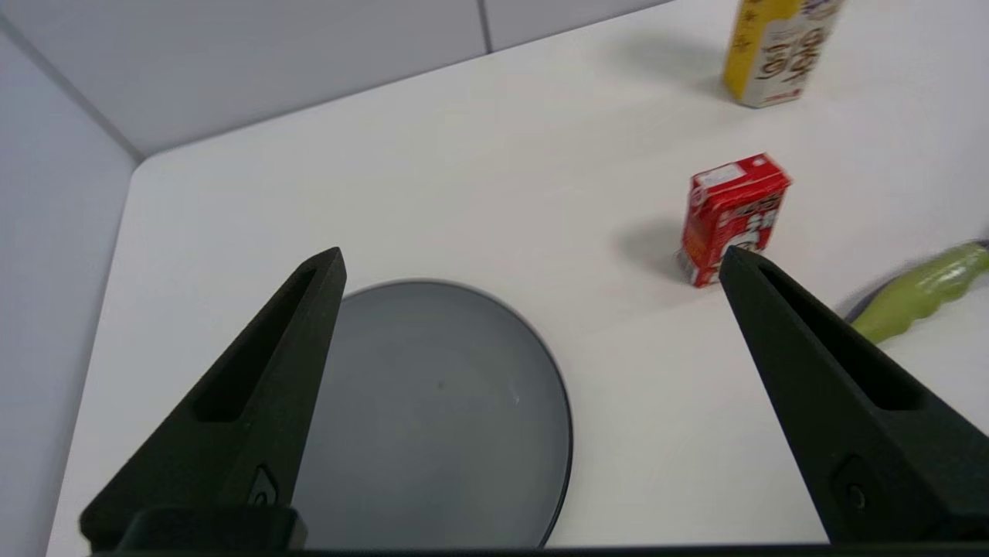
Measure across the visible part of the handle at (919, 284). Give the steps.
Actual span ≈ 2.9 cm
Edge pixels: (910, 269), (936, 311)
Span in the image = √((936 − 910)² + (311 − 269)²) = 49 px
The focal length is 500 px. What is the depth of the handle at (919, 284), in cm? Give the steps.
Depth = focal length × actual span / span in the image = 500 × 2.9 / 49 = 29.6 cm
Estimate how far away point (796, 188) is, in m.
0.391
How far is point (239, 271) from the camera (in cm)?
42.8
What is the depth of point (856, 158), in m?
0.397
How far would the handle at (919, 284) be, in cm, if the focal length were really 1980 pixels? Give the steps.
Depth = focal length × actual span / span in the image = 1980 × 2.9 / 49 = 117.2 cm
